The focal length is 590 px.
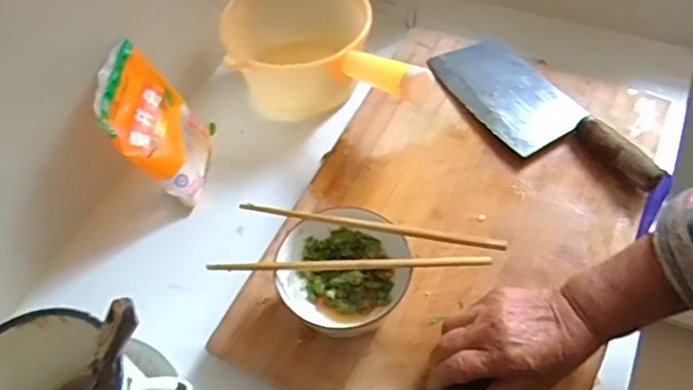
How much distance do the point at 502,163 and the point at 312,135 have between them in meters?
0.225

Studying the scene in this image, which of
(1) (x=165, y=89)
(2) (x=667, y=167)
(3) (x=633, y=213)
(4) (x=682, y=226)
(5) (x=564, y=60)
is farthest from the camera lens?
(5) (x=564, y=60)

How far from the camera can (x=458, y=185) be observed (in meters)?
0.610

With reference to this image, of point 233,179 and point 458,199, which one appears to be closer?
point 458,199

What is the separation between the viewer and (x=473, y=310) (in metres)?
0.464

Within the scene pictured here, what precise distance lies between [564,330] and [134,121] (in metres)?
0.451

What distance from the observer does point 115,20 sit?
939mm

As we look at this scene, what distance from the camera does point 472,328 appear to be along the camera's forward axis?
45.4 centimetres

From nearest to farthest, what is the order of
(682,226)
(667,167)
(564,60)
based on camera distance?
(682,226) → (667,167) → (564,60)

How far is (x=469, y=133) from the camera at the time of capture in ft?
2.120

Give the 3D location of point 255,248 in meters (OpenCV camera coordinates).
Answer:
(-0.095, 0.056, 0.613)

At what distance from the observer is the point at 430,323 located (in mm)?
525

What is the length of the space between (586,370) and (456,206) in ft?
0.659

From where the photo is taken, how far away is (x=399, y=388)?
49.1 cm

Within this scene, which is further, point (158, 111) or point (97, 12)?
point (97, 12)

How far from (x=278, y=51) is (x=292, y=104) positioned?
0.340 ft

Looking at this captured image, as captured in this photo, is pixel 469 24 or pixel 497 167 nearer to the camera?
pixel 497 167

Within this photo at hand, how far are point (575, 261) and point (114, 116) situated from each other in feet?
1.523

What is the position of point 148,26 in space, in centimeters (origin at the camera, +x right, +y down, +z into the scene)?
(-30.7, -26.0, 93.9)

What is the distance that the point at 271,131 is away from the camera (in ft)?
2.360

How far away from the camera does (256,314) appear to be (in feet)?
1.763

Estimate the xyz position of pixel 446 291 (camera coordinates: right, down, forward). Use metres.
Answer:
(0.094, 0.090, 0.540)

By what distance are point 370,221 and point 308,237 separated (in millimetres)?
65
